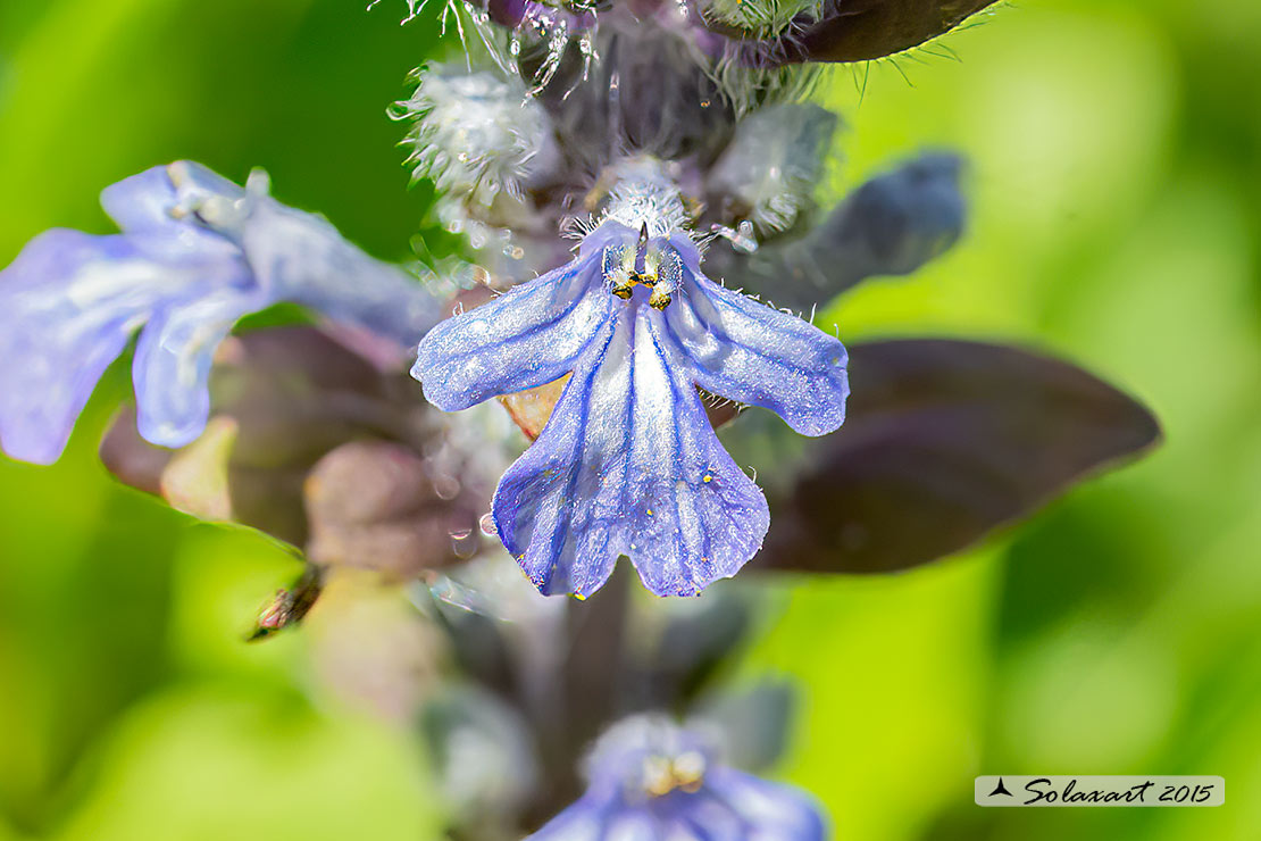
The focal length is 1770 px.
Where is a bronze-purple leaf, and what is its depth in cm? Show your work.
Pixel: (942, 452)
Edge pixels: (771, 514), (1120, 392)
Span in the image = sqrt((1120 - 771)^2 + (514 - 392)^2) = 370 px
True span ≈ 1.2 cm
Depth = focal length * true span / span in the image = 1770 * 1.2 / 370 = 5.7 cm
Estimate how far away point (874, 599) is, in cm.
7.4
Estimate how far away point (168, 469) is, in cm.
5.3
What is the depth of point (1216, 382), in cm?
7.8
